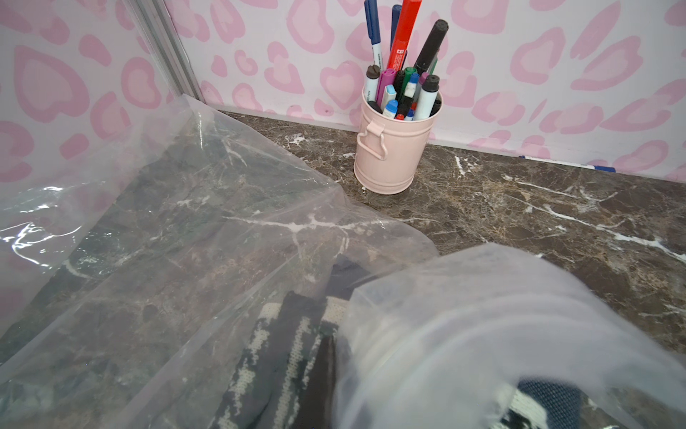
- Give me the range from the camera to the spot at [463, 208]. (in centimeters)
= 33.5
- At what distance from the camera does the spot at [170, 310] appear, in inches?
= 10.1
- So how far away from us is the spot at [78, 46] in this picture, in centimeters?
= 29.9
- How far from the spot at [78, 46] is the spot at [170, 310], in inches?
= 13.0
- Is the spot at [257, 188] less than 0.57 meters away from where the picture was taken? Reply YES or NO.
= YES.
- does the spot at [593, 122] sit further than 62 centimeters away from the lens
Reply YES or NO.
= NO.
